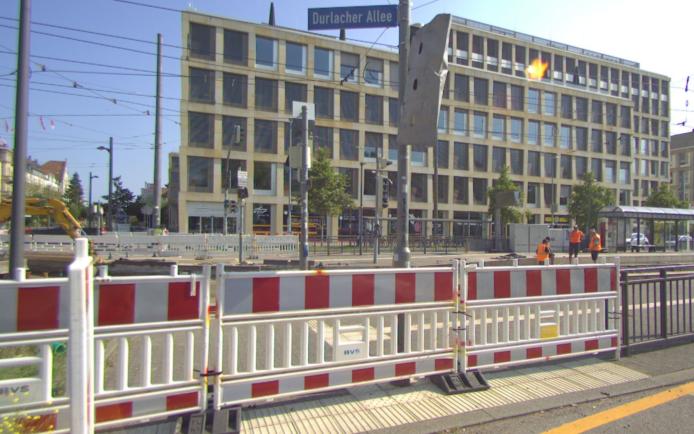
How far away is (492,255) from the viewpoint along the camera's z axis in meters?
18.2

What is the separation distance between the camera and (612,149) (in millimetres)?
52803

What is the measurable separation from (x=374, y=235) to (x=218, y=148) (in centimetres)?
2237

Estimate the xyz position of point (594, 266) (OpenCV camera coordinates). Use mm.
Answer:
(2726, 524, 4223)

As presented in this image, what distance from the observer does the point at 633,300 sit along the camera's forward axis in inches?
304

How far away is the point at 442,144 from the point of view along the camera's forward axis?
4309 cm

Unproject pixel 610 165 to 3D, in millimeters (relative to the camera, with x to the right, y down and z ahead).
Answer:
(36116, -6733, 52705)

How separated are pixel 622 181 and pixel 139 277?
6035 cm

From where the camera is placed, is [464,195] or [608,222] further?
[464,195]

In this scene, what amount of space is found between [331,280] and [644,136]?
8183 cm

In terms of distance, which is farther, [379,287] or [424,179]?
[424,179]

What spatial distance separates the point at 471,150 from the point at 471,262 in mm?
29930

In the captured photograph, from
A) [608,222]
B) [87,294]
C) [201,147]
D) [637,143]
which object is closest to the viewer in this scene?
[87,294]

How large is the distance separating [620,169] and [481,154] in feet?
80.1

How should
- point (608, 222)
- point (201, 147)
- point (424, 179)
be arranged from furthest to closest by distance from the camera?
point (424, 179) → point (201, 147) → point (608, 222)

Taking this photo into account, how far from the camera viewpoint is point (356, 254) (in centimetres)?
1939

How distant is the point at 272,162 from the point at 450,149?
19882mm

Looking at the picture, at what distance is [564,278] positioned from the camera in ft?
13.2

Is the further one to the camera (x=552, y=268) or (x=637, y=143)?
(x=637, y=143)

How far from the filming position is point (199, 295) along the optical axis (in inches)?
445

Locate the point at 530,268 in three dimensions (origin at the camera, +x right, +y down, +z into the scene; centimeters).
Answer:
(187, 50, 390)

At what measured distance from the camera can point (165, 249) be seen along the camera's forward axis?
17.9 m

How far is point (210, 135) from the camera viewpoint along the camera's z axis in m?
34.3
